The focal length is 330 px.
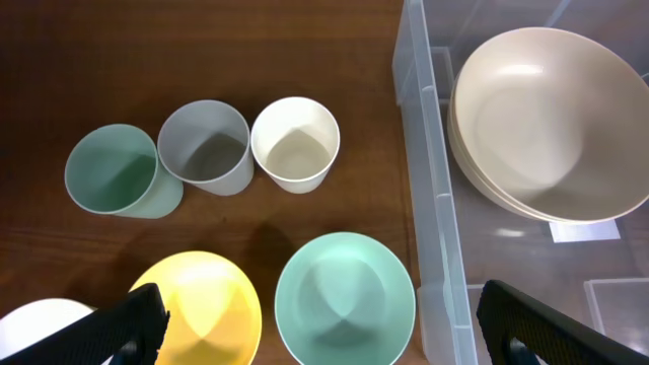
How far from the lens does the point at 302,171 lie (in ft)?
1.18

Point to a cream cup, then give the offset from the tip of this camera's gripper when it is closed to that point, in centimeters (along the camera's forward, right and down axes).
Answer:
(295,144), offset (26.3, -3.2, -7.6)

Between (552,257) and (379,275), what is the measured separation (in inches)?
7.19

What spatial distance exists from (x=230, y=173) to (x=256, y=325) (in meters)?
0.13

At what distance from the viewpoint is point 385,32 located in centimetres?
42.0

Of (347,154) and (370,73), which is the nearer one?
(347,154)

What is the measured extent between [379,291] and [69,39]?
479 millimetres

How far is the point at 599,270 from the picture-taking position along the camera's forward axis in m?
0.34

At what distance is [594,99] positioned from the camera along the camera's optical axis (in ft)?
1.16

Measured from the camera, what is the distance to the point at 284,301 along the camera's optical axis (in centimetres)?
29.6

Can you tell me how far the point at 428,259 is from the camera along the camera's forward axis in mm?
296

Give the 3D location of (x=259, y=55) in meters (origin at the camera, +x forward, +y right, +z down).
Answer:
(0.406, -0.082, -0.158)

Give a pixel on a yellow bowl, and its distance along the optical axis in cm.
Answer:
(198, 310), 31.6 cm

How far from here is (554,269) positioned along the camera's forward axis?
1.100 feet

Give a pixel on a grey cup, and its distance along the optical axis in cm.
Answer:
(206, 147), 34.4 cm

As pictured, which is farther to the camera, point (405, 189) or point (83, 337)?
point (405, 189)

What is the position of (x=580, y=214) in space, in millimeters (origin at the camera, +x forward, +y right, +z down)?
(301, 236, 29)

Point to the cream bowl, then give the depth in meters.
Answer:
(553, 121), 0.373 meters

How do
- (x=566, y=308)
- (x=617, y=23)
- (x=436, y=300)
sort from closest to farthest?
(x=436, y=300) → (x=566, y=308) → (x=617, y=23)

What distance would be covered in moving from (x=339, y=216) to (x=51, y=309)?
0.27 metres

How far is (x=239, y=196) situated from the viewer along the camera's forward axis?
35.3 centimetres

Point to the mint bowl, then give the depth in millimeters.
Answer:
(345, 298), 324 millimeters

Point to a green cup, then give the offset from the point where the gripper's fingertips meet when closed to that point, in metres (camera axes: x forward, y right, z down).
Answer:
(112, 169), offset (0.218, -0.204, -0.047)
